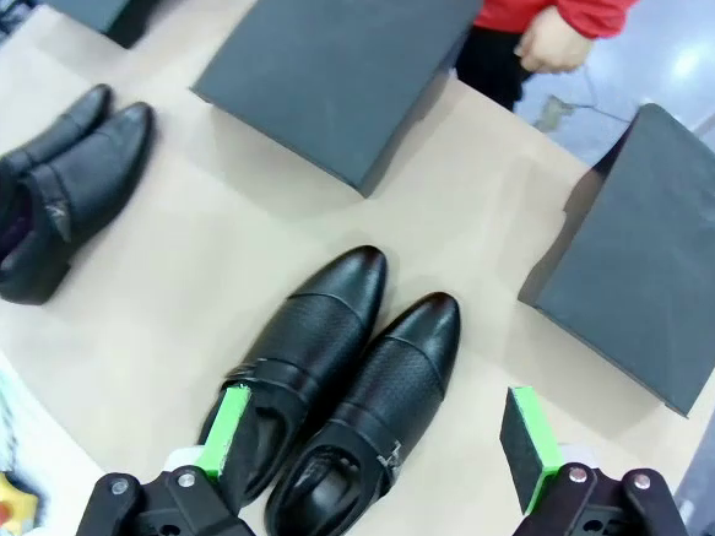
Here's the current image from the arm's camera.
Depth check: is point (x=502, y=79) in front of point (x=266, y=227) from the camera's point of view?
no

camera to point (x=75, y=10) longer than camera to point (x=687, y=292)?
yes

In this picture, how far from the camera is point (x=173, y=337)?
approximately 420 mm

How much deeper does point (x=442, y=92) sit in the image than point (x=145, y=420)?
approximately 72 mm

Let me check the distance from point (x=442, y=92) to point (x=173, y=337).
approximately 393 mm

